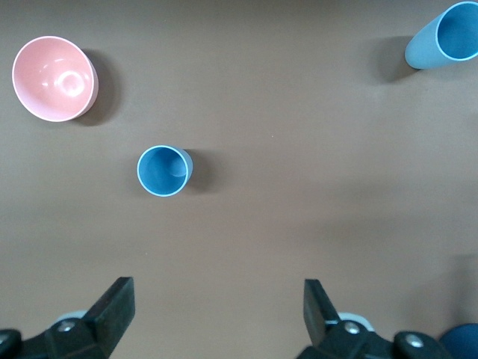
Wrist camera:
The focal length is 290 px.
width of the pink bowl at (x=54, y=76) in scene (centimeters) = 14.2
